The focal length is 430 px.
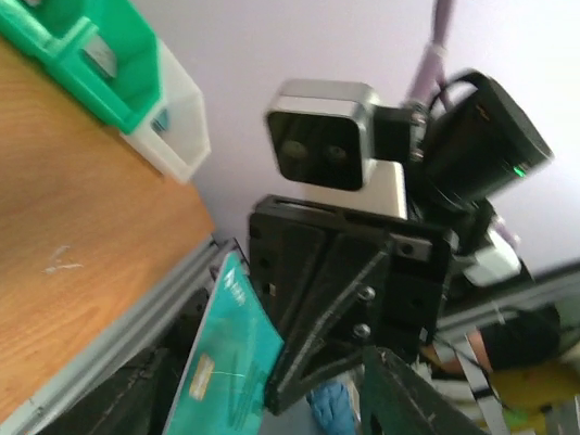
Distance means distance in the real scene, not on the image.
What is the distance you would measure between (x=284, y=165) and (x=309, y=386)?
0.310 feet

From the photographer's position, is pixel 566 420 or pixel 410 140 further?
pixel 566 420

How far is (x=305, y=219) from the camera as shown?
20.6cm

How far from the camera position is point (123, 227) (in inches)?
18.91

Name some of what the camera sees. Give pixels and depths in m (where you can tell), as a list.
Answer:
- green compartment tray (84, 53)
- white bin (181, 137): 0.655 m
- gold chip (202, 378): 0.098 m

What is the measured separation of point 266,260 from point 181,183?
484 millimetres

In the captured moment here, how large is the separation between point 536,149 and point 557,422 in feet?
2.06

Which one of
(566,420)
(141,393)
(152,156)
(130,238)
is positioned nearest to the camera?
(141,393)

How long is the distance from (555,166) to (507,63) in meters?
0.18

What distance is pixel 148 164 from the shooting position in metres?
0.59

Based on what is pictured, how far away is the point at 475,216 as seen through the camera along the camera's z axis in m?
0.30

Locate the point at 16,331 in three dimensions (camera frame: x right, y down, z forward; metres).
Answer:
(-0.204, 0.085, 0.303)

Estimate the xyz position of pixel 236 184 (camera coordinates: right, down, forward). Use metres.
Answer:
(-0.097, -0.058, 0.758)

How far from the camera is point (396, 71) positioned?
2.245 ft

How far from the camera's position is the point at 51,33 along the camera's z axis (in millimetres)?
420

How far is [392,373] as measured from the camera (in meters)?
0.09

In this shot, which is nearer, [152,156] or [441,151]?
[441,151]

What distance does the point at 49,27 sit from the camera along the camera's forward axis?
0.45 metres
